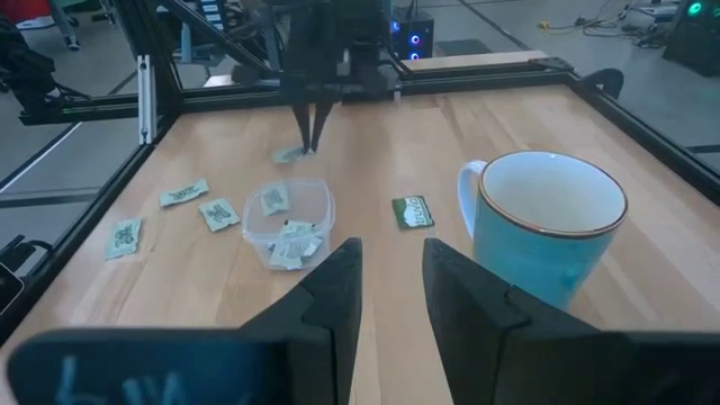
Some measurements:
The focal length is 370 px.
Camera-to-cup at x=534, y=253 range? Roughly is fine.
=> 23 cm.
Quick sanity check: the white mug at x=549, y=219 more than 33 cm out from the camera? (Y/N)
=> N.
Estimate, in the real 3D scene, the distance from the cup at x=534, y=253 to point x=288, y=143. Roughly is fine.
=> 42 cm.
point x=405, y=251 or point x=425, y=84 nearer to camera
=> Point x=405, y=251.
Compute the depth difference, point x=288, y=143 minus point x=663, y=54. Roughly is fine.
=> -248 cm.
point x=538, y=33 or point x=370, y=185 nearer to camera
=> Point x=370, y=185.
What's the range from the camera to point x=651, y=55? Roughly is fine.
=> 304 cm.
